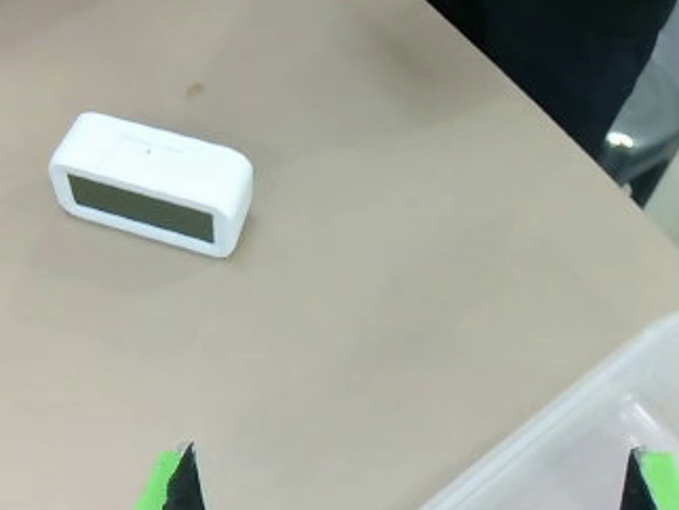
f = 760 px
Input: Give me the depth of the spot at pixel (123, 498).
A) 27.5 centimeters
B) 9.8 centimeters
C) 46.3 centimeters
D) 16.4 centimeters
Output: C)
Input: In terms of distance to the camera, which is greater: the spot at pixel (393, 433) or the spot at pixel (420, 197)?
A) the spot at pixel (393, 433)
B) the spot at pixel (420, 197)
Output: B)
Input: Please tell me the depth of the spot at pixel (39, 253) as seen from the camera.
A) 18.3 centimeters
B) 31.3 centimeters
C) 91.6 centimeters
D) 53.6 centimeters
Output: D)
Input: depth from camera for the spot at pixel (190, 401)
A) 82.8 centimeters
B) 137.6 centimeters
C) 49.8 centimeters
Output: C)
